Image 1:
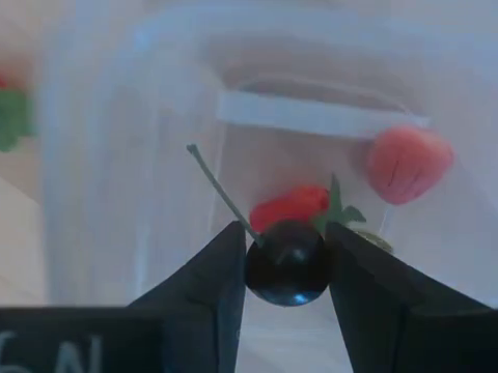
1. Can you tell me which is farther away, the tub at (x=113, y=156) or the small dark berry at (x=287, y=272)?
The tub.
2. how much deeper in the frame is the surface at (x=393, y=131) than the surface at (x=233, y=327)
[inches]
Roughly 2.0 in.
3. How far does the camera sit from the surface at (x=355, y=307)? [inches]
Roughly 3.1 in.
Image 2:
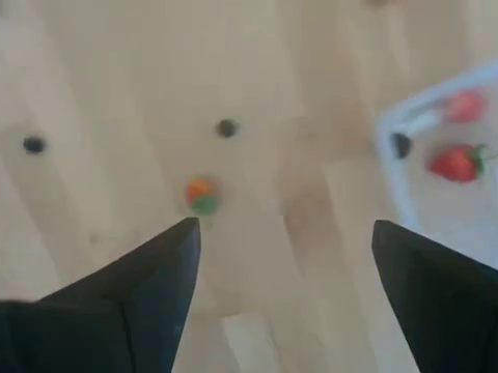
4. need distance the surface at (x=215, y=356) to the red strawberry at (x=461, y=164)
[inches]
Roughly 11.9 in.
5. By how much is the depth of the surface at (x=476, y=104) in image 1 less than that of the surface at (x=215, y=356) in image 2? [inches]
8.8 in.
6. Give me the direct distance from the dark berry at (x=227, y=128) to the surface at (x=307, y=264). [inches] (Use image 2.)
Roughly 5.8 in.
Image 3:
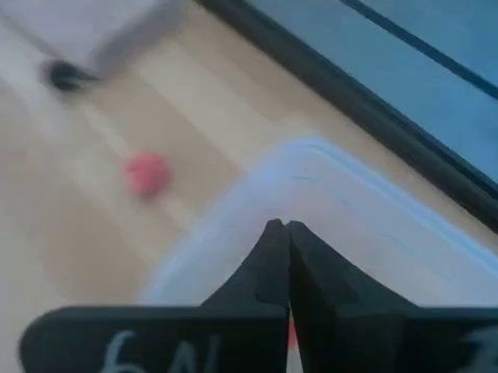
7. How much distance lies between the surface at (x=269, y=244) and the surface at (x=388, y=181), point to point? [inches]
Roughly 7.9 in.
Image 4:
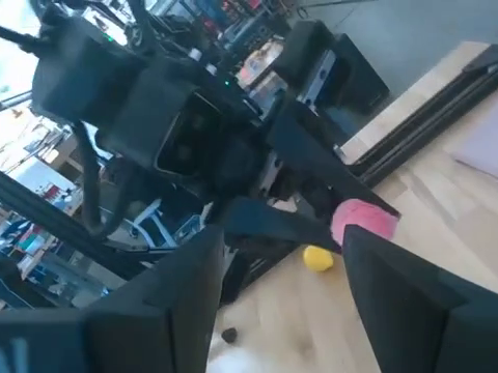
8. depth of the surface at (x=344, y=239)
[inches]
Roughly 4.2 in.
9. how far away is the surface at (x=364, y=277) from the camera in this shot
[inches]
Roughly 3.5 in.
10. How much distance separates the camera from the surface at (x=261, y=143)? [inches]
Roughly 8.1 in.
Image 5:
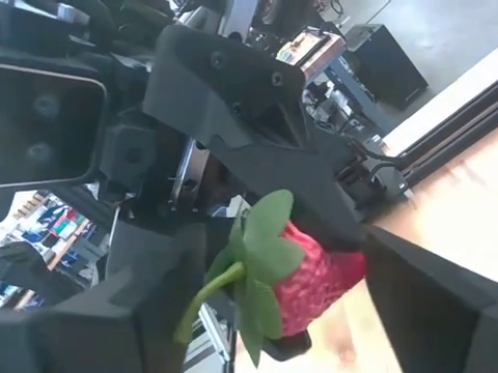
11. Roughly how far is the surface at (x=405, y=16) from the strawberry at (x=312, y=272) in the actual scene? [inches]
Roughly 159.9 in.
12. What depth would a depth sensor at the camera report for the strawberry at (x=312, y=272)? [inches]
Roughly 3.5 in.
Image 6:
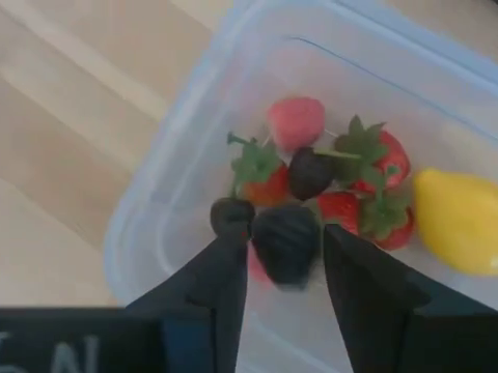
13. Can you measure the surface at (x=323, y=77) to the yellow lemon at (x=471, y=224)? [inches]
Roughly 4.1 in.
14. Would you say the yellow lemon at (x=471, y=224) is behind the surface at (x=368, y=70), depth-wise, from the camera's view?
No.
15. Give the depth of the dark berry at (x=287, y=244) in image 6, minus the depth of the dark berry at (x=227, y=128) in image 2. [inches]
-7.3 in.
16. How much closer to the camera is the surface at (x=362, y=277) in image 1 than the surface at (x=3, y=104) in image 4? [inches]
160.2 in.
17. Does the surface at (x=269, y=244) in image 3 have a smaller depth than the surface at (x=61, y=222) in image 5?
Yes.
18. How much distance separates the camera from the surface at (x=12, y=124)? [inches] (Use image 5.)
Roughly 4.6 in.
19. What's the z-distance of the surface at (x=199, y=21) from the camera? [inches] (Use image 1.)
Roughly 4.7 in.
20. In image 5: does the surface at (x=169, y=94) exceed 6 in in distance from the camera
No.
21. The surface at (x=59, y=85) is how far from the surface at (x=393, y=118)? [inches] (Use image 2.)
Roughly 11.4 in.
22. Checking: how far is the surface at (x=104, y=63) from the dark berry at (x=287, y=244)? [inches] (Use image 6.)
Roughly 6.2 in.
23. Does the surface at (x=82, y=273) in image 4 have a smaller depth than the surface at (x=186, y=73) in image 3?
No.
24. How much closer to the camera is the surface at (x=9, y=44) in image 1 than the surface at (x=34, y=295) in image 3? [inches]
3.6 in.
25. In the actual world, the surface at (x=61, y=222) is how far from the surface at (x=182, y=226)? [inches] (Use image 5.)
Roughly 159.8 in.
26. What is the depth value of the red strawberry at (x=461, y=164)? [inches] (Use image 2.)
Roughly 11.2 in.
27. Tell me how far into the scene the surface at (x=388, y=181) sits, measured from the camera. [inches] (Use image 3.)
Roughly 10.1 in.
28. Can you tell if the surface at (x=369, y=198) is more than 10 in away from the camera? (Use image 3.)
No.
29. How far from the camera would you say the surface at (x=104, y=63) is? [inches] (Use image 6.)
Roughly 7.7 in.
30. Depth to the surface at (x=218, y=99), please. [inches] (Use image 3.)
Roughly 11.2 in.
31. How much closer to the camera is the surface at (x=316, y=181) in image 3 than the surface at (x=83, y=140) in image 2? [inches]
5.0 in.
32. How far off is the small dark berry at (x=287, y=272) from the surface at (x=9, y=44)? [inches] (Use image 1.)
Roughly 4.9 in.
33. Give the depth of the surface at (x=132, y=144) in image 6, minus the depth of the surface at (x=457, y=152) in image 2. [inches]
-3.6 in.
